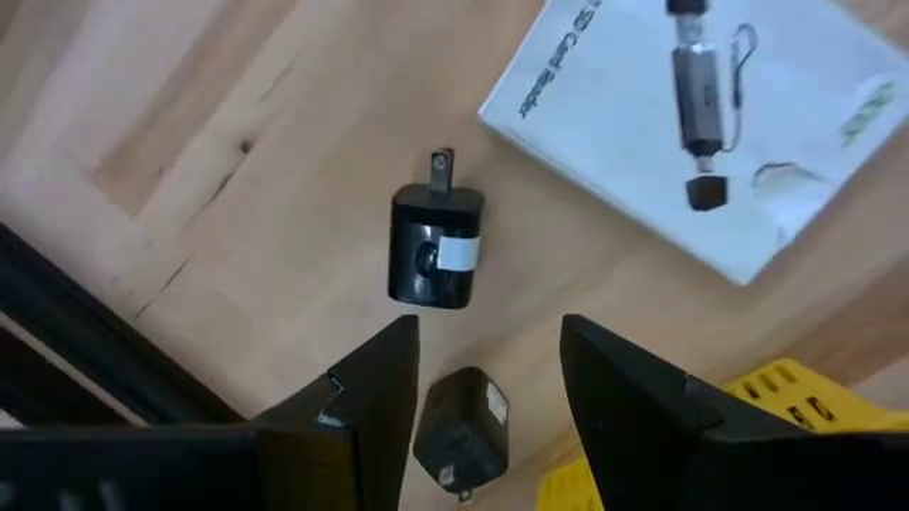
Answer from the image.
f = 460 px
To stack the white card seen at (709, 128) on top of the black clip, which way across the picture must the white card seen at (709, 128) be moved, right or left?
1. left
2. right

1. left

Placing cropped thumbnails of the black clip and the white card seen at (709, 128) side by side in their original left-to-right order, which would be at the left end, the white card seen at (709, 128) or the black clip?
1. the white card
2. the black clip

2. the black clip

